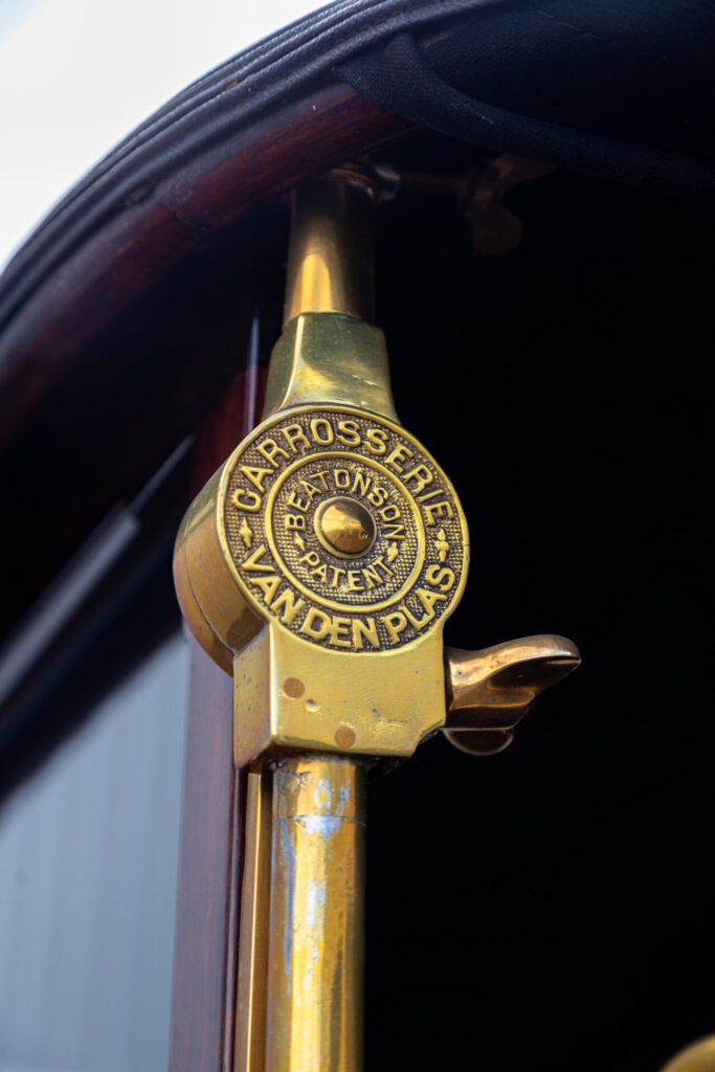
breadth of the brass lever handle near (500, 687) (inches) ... 1.0
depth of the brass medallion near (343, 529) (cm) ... 43.3
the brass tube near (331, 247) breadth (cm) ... 2.3
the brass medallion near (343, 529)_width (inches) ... 2.6
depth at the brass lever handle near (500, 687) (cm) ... 43.7
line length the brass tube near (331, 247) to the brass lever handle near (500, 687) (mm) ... 139
